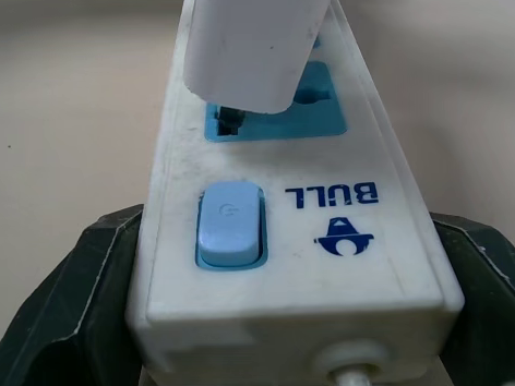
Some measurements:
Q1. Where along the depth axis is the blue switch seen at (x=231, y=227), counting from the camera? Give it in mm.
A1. approx. 74 mm

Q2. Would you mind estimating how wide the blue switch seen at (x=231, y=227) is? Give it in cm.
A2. approx. 1.2 cm

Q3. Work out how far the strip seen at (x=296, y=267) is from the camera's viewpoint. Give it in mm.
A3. approx. 72 mm

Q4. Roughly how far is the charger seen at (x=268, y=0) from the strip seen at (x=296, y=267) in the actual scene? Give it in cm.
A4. approx. 4.4 cm

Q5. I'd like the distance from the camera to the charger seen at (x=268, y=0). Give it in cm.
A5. approx. 6.9 cm

